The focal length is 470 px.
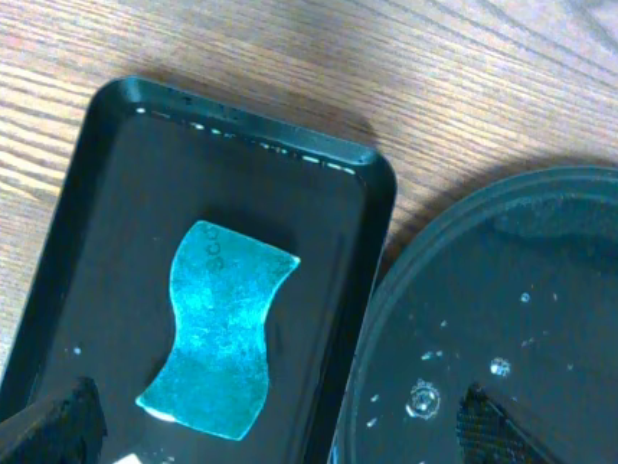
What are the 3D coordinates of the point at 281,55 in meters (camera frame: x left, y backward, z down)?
(0.020, -0.326, -0.123)

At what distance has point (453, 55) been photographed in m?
0.349

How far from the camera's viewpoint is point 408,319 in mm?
318

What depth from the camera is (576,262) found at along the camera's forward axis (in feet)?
1.137

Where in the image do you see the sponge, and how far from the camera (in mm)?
[224,326], 274 mm

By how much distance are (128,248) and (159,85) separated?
0.103 meters

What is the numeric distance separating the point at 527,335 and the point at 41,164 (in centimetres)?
34.8

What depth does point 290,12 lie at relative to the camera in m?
0.330

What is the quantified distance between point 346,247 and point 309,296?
42 mm

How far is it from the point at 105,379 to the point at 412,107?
0.904ft

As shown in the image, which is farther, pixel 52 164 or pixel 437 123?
pixel 437 123

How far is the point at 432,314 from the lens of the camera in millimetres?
322

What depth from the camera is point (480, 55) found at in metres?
0.353

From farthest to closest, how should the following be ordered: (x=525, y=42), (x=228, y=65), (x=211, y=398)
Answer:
(x=525, y=42), (x=228, y=65), (x=211, y=398)

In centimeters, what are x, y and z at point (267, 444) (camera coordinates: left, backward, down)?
(2.7, -29.6, 13.6)

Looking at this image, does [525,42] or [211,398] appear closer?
[211,398]

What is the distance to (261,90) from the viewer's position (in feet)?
1.053

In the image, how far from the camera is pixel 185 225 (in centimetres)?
30.0
